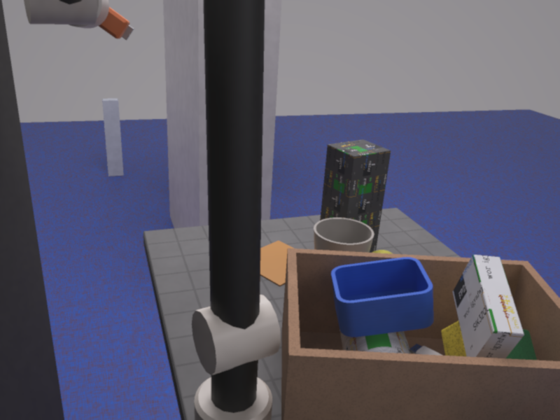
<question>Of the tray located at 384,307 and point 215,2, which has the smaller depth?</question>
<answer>point 215,2</answer>
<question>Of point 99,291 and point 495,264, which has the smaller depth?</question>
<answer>point 495,264</answer>
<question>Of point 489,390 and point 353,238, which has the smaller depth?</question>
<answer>point 489,390</answer>
